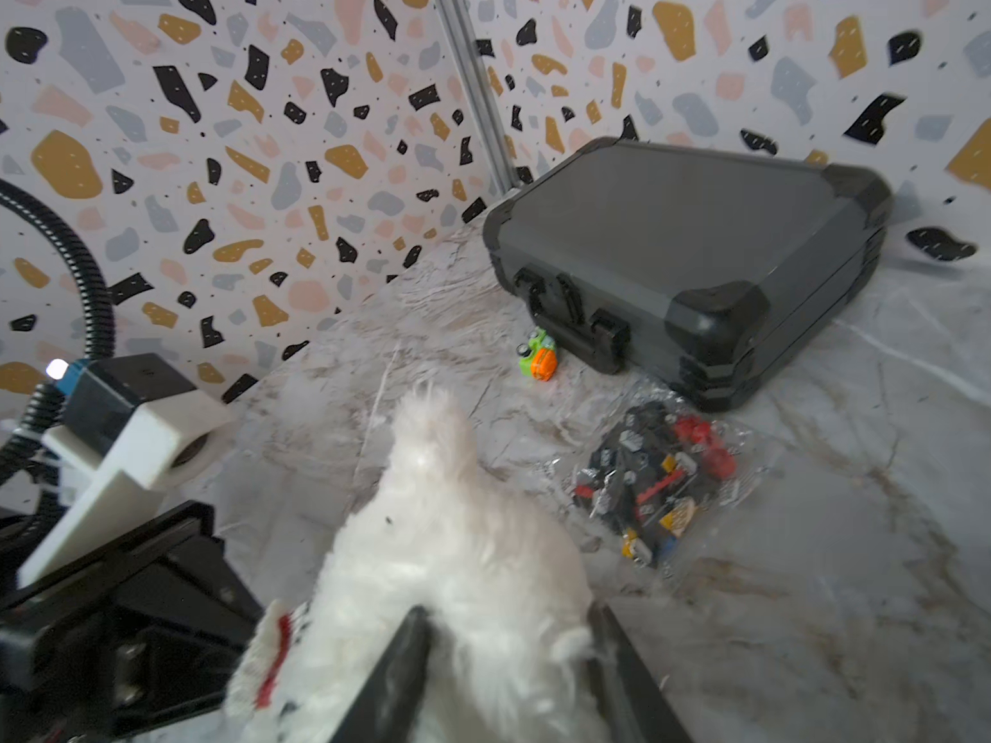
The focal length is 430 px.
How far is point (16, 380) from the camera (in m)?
0.541
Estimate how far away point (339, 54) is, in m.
0.617
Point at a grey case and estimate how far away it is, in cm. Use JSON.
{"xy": [682, 260], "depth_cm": 33.9}
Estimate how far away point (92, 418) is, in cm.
16.2
